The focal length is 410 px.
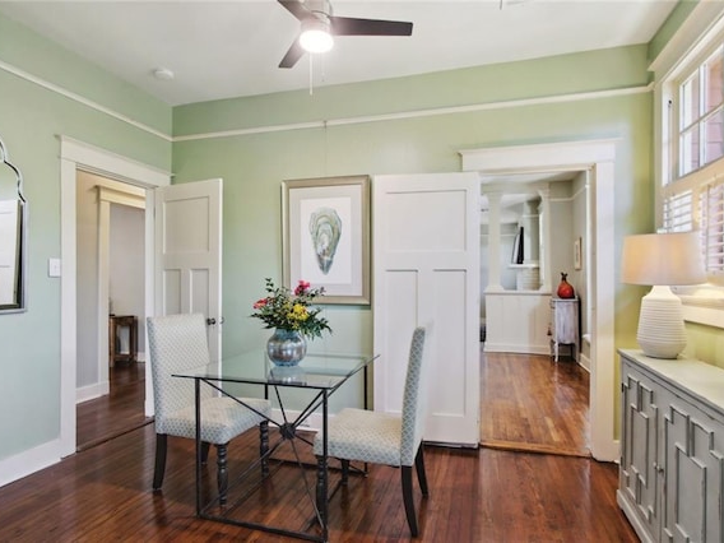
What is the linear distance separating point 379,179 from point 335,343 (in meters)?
1.37

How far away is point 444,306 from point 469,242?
20.0 inches

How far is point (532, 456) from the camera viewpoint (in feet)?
9.37

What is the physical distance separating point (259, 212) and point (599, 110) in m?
2.76

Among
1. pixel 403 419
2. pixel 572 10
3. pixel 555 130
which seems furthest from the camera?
pixel 555 130

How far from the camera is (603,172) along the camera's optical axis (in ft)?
9.14

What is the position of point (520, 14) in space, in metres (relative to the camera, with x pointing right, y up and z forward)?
(0.97, 1.57, 2.48)

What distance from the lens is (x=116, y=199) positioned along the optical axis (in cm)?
458

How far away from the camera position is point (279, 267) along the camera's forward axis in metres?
3.56

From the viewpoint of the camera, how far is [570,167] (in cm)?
290

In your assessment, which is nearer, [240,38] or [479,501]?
[479,501]

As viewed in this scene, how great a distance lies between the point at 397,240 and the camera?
3153 mm

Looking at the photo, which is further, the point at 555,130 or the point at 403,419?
the point at 555,130

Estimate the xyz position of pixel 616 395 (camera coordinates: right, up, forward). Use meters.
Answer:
(1.77, -0.86, 2.80)

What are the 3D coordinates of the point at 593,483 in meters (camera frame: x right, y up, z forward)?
(1.42, -1.30, 2.48)

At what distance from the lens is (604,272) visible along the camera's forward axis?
2.79 m

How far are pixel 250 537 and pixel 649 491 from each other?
1.88 m

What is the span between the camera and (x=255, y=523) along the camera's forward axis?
81.9 inches

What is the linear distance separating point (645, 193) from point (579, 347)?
3.66 m

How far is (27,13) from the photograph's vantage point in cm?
256

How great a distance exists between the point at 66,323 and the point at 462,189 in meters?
2.98

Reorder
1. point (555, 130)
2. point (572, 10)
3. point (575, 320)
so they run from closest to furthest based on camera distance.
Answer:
point (572, 10) → point (555, 130) → point (575, 320)

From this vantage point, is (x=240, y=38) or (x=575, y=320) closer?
(x=240, y=38)
